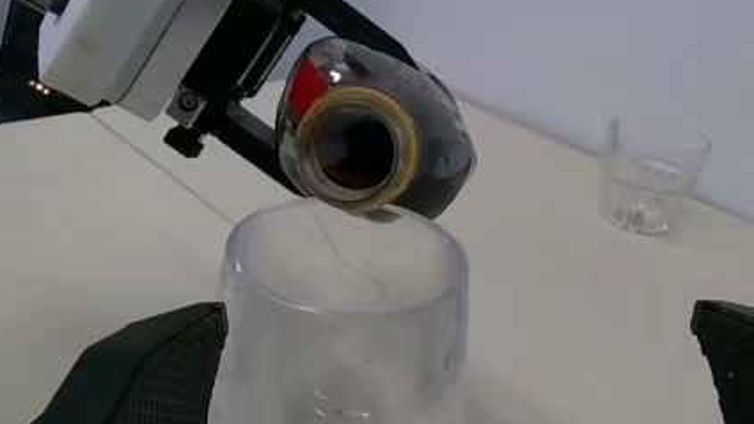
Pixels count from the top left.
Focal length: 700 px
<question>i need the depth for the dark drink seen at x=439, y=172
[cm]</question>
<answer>17.7</answer>
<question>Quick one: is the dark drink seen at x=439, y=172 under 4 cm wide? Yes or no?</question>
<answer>No.</answer>
